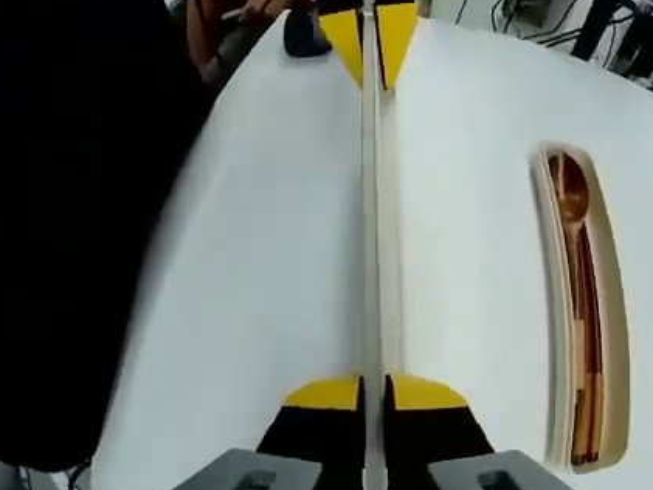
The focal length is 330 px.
Prompt: distance camera pixel [498, 19]
Response: 146.9 cm

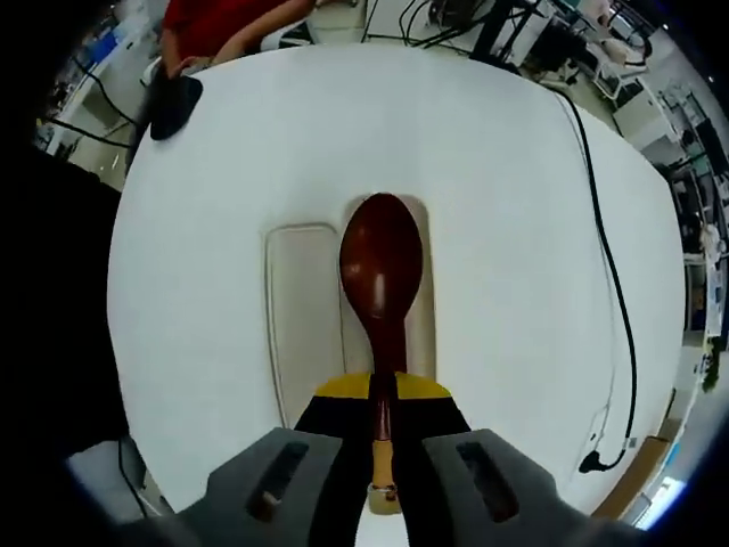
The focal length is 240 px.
Prompt: distance camera pixel [206, 124]
Response: 16.7 cm

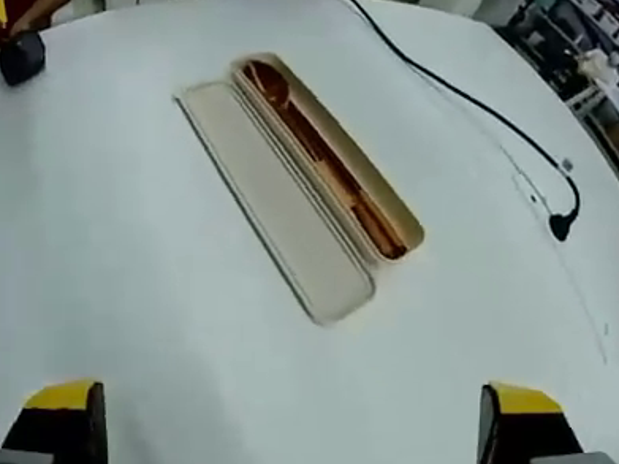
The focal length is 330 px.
Prompt: distance camera pixel [105, 51]
Response: 28.7 cm

